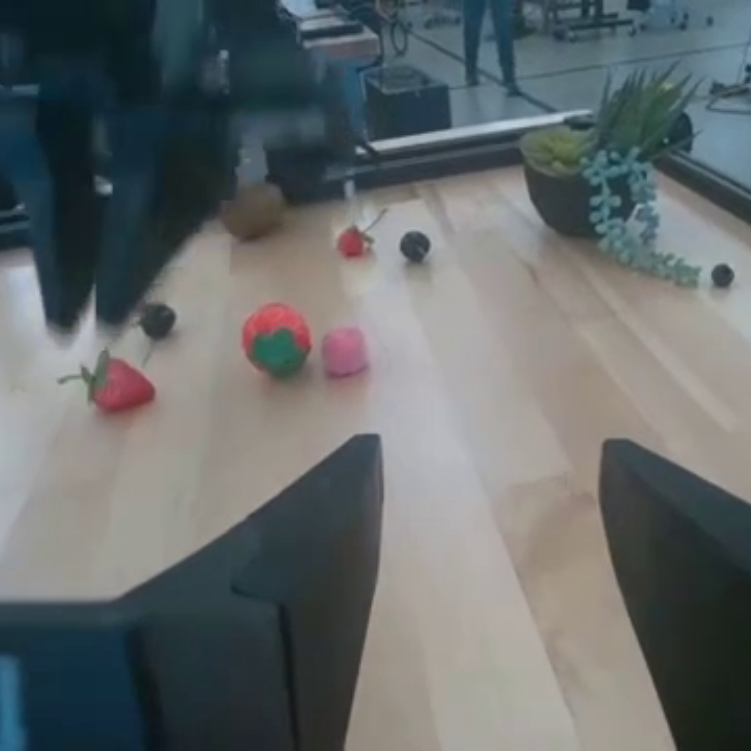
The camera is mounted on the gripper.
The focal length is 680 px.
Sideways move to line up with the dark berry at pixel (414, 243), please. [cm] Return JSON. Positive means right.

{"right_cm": -2.2}

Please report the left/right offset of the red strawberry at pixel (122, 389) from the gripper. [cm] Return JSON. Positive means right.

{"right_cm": -19.3}

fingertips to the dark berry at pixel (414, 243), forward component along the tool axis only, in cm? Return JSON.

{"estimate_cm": 44.6}

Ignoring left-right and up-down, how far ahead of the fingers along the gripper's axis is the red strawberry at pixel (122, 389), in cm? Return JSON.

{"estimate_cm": 27.8}

